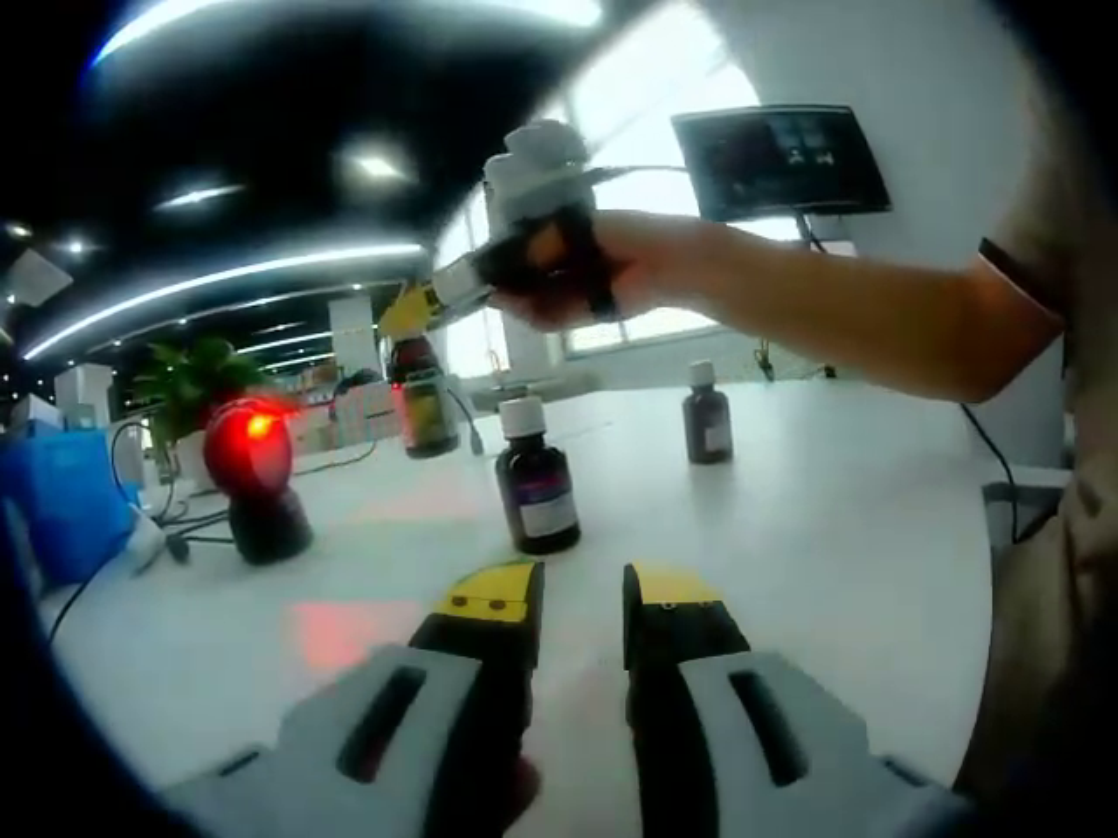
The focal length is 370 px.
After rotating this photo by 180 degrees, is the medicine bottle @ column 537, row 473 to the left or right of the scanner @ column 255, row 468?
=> left
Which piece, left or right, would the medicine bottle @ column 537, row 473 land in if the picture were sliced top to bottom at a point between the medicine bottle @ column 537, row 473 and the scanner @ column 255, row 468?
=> right
